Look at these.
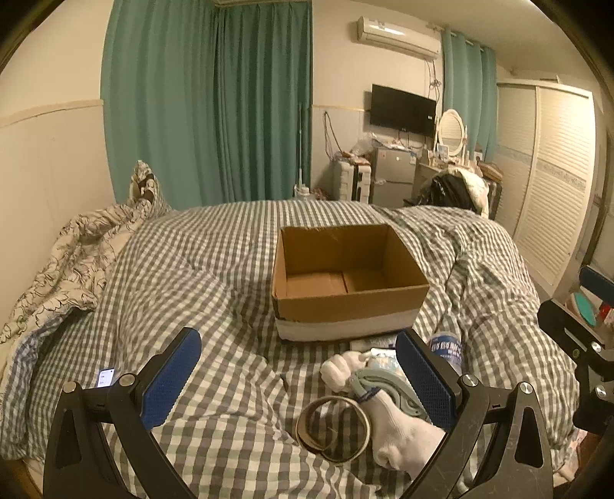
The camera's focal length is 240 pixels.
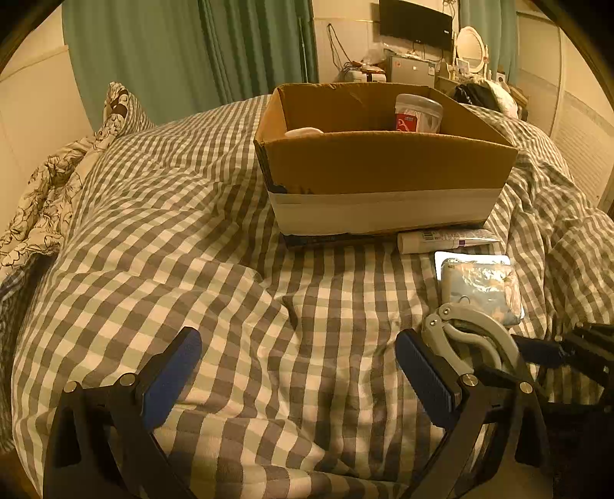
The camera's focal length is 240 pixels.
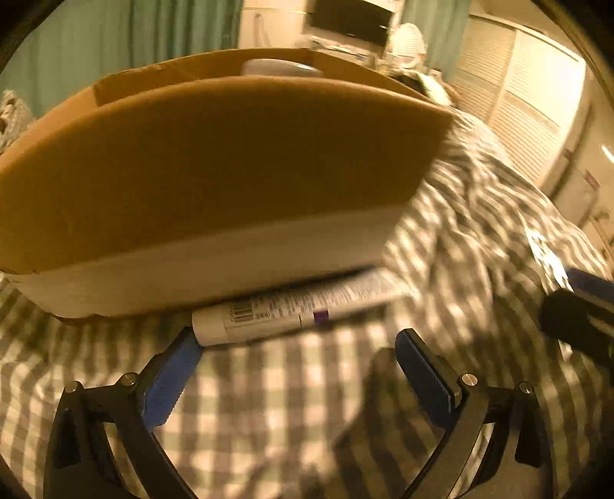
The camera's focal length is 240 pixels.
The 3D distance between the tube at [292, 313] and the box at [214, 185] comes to 0.072 m.
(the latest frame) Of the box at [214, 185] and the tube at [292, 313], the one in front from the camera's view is the box.
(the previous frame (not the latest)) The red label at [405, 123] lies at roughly 0.224 m from the camera.
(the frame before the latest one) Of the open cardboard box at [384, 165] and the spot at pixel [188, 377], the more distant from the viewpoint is the open cardboard box at [384, 165].
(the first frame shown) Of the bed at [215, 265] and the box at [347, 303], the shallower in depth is the box.
